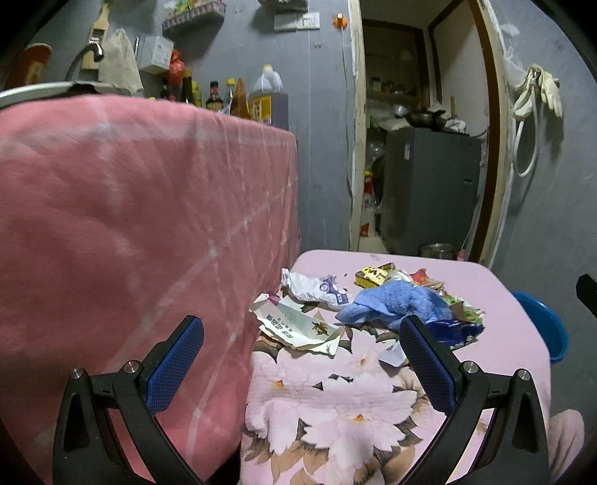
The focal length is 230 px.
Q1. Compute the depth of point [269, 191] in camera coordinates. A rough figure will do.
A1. 0.40 meters.

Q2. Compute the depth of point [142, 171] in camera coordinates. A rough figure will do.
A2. 0.10 meters.

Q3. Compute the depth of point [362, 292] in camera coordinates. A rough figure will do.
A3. 0.29 meters.

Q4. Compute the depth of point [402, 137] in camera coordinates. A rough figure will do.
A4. 1.16 meters.

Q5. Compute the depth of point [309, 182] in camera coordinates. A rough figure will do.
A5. 0.82 meters.

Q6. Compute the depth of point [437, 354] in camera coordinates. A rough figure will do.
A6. 0.07 meters.

